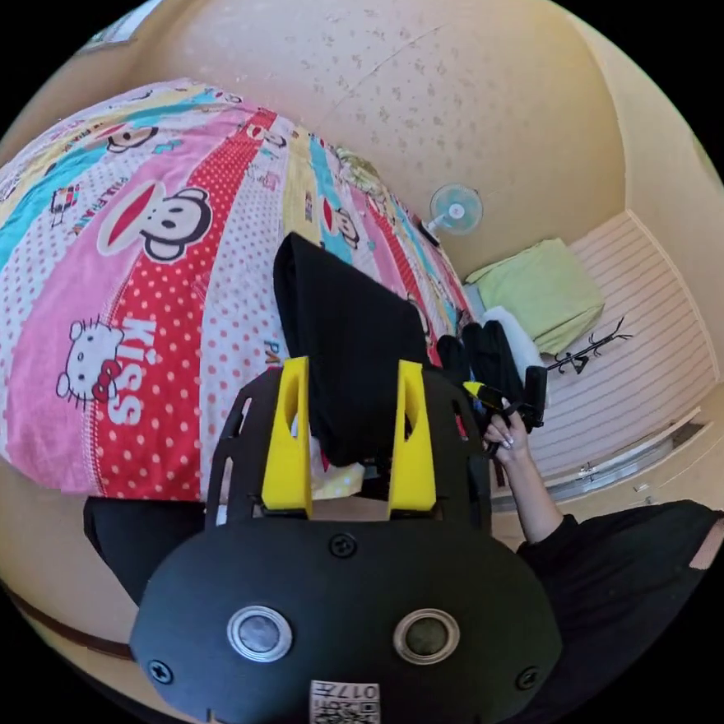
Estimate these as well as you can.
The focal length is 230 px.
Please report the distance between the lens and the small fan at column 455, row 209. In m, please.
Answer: 1.44
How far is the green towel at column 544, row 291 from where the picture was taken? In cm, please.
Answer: 196
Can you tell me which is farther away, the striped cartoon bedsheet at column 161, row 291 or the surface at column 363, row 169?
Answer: surface at column 363, row 169
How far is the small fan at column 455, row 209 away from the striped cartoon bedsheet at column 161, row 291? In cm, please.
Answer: 187
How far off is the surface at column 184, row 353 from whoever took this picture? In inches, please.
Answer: 9
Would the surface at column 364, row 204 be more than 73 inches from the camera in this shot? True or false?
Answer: false
